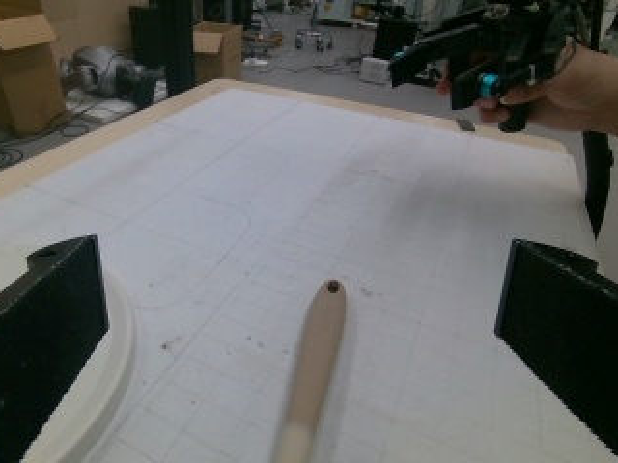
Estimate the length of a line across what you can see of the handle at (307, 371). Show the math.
True span: about 1.8 cm
Endpoints: (296, 369), (328, 376)
Apparent span = sqrt((328 - 296)^2 + (376 - 369)^2) = 33 px
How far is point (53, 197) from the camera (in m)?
0.401
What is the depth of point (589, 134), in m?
0.418
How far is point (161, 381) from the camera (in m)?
0.239
